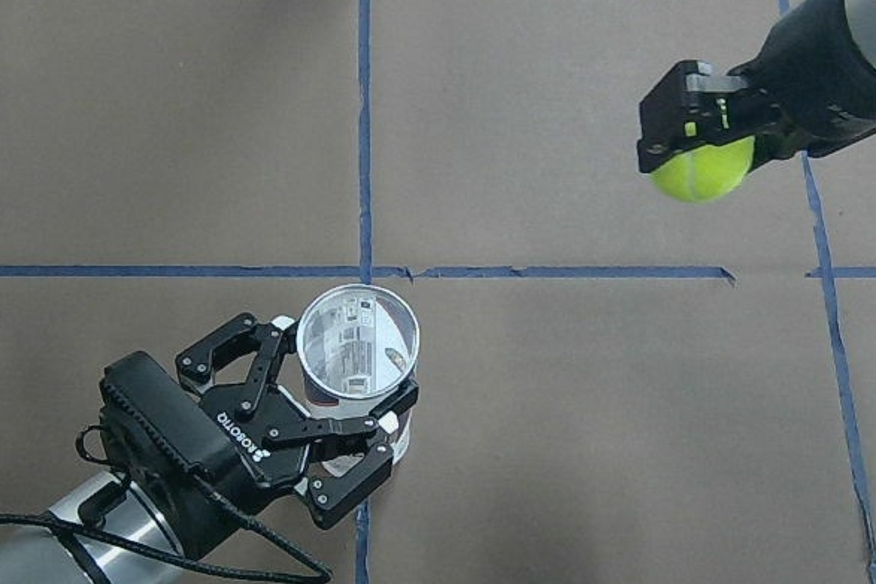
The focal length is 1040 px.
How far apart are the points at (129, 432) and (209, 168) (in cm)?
46.1
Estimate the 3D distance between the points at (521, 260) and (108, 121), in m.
0.394
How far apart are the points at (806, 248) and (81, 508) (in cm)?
65.6
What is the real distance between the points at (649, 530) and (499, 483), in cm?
12.4
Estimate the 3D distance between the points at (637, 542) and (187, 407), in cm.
43.0
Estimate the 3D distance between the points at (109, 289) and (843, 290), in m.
0.629
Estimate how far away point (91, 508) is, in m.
0.562
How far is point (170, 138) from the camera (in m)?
0.942
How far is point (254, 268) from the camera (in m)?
0.897
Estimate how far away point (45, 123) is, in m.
0.944
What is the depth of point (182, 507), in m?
0.552
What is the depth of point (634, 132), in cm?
94.6
